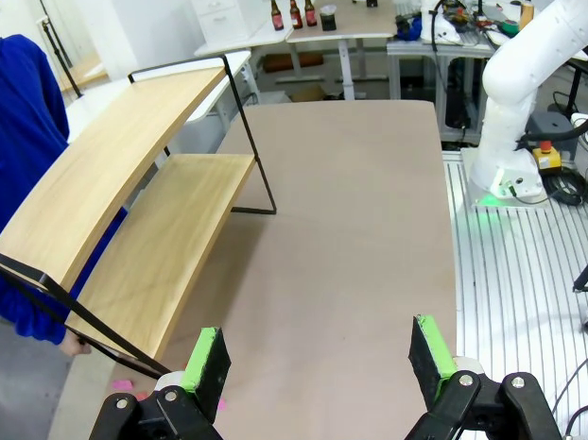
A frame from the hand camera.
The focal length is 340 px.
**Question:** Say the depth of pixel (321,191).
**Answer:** about 75.6 cm

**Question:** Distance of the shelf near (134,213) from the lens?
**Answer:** about 58.1 cm

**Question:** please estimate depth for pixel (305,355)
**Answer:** about 51.9 cm

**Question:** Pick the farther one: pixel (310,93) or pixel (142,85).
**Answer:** pixel (310,93)

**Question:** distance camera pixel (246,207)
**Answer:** about 76.3 cm

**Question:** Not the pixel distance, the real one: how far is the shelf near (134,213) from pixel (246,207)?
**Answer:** about 25.9 cm

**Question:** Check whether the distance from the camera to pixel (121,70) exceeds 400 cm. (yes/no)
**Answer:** no

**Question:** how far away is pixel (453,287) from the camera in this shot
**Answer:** about 54.4 cm

